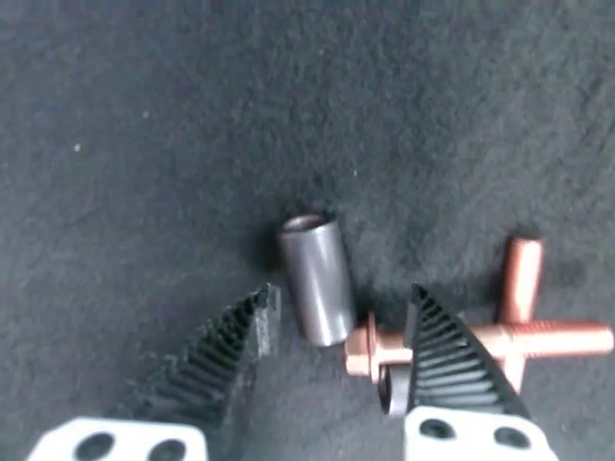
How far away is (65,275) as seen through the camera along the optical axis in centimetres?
15.1

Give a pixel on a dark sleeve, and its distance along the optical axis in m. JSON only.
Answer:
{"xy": [317, 279], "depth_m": 0.139}

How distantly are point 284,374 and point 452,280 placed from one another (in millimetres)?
71

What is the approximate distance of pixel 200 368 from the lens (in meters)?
0.10

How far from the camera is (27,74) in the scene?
0.14 m

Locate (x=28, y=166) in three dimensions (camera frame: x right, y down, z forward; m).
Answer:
(-0.087, -0.018, 0.139)

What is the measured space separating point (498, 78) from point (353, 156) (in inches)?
2.02

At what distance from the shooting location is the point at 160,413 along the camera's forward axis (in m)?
0.08

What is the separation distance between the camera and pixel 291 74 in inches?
5.41

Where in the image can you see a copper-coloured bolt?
(480, 341)

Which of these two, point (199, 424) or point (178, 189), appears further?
point (178, 189)

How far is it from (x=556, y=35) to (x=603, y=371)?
0.427ft

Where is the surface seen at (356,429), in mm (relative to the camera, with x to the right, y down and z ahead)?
(21, 82, 173)

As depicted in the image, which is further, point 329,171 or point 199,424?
point 329,171

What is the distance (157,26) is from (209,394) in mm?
106

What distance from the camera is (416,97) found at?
0.459 feet

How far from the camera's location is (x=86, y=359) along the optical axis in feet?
0.52

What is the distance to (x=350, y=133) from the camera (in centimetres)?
14.3
